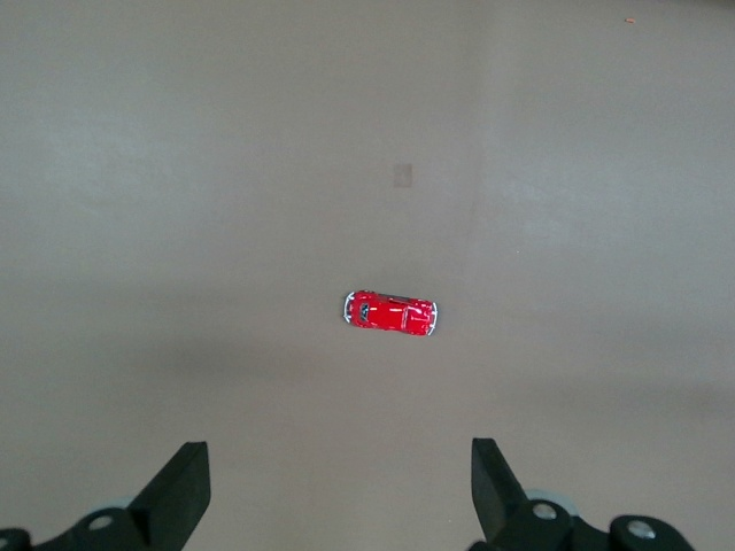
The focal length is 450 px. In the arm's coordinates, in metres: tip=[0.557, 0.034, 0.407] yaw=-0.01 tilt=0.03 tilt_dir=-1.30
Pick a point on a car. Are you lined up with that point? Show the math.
Car: pixel (369, 310)
Spot straight below the gripper: (360, 292)
Offset right in the image ≈ 0.010 m
Offset up in the image ≈ -0.020 m
Image right, in the arm's axes = (cos(yaw), sin(yaw)) = (cos(-0.01), sin(-0.01)) = (1.000, -0.010)
Image up, in the arm's axes = (-sin(yaw), cos(yaw)) = (0.010, 1.000)
Move = offset right × image right + offset up × image up = 0.010 × (1.000, -0.010) + (-0.020) × (0.010, 1.000) = (0.010, -0.020) m
New position = tip + move = (0.557, 0.034) + (0.010, -0.020) = (0.567, 0.014) m
Distance to move = √(0.010² + (-0.020)²) = 0.022 m
Lined up (within 0.02 m)? 0.022 ≥ 0.02, so no
